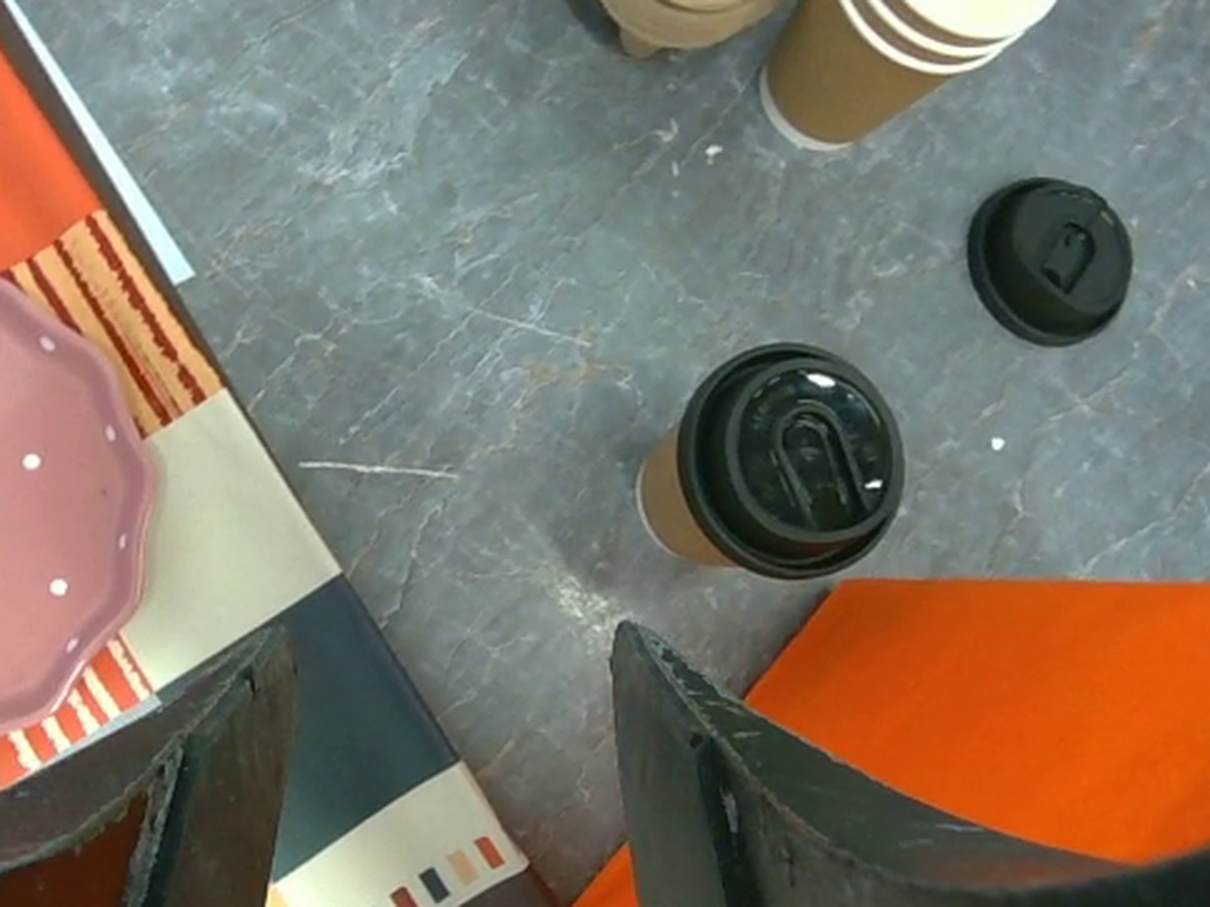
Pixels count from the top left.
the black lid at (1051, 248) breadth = 8.3 cm
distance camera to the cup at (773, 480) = 34.8 cm
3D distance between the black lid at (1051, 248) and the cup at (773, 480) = 26.2 cm
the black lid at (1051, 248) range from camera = 48.7 cm
